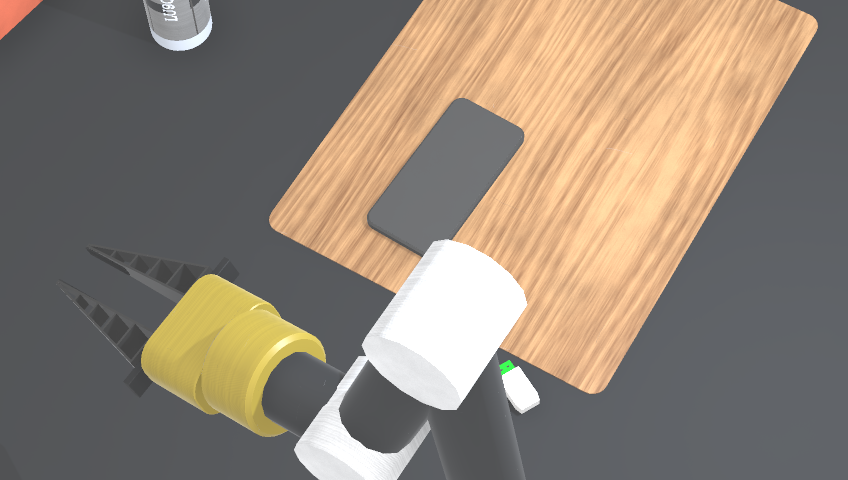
The phone seen at (445, 177) — depth? Answer in feet. Round it. Format: JSON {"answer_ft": 5}
Looking at this photo, what's the depth of the plug seen at (518, 388)? Answer in feet. Round it. Format: JSON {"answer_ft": 5}
Depth to point (122, 259), please. Answer in feet. Round it. Format: JSON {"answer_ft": 4}
Estimate the distance between the camera and point (470, 150). Answer in feet. Round it. Format: JSON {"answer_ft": 5}
Which is at less depth: point (622, 477) or point (349, 473)? Format: JSON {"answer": "point (349, 473)"}
What's the distance to point (621, 401) from the camera position? Answer in feet. Round it. Format: JSON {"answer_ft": 5}
What is the distance between the camera and point (452, 214)? Answer in feet. Round it. Format: JSON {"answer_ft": 5}
Depth reading at point (413, 238)? Answer in feet. Round it. Format: JSON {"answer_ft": 5}
